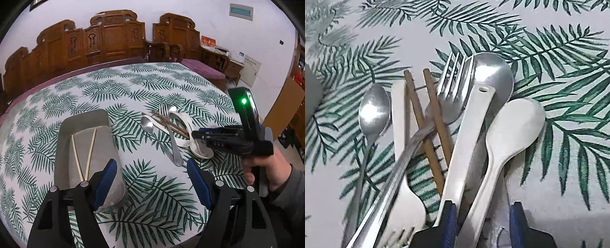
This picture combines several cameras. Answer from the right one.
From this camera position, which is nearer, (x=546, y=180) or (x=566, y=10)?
(x=546, y=180)

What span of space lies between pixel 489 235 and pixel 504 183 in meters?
0.032

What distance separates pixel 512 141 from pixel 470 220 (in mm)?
50

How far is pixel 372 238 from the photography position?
0.143 metres

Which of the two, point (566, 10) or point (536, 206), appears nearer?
point (536, 206)

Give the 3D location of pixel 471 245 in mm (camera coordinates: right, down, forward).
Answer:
(6, 57, 116)

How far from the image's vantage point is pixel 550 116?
0.170 meters

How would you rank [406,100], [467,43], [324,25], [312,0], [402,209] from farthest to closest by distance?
[312,0], [324,25], [467,43], [406,100], [402,209]

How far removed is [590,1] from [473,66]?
19.0 cm

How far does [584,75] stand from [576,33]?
63 mm

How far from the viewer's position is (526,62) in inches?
8.27

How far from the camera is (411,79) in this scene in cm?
22.8

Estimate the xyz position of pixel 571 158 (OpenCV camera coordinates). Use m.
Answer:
(0.067, 0.020, 0.146)

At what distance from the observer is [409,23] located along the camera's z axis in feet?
1.018

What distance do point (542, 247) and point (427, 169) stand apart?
98 mm

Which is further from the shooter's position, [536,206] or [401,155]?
[401,155]

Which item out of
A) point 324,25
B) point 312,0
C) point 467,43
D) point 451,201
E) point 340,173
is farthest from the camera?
point 312,0

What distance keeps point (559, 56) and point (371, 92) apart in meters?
0.156

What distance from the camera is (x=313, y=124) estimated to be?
0.229m

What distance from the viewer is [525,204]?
0.447ft

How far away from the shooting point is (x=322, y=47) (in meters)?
0.347

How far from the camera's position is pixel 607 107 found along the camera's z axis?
0.533 ft

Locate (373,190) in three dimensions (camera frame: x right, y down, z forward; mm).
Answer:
(-56, 42, 167)
